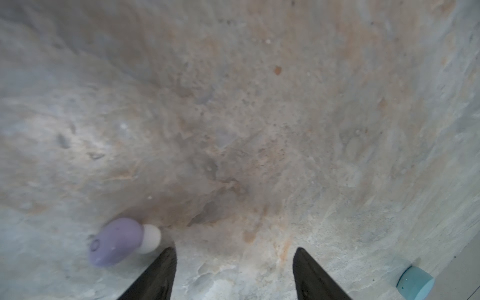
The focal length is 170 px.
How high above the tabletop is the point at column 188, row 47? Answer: The point at column 188, row 47 is 0.0 cm above the tabletop.
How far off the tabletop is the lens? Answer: The camera is 7.7 cm above the tabletop.
